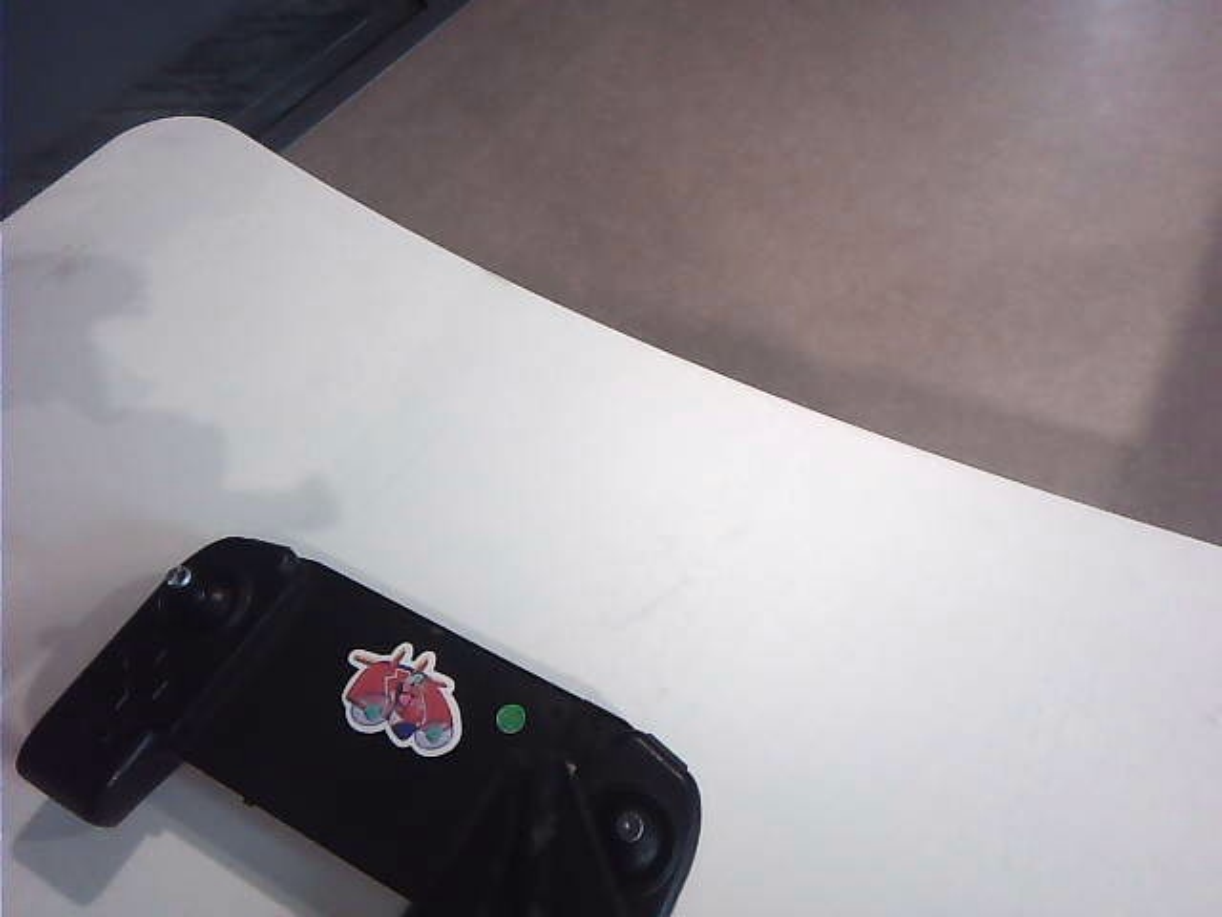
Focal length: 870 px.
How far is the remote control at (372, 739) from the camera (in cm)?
29.8
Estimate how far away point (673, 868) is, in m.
0.264
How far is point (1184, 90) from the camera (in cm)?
173.2
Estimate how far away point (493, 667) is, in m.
0.311
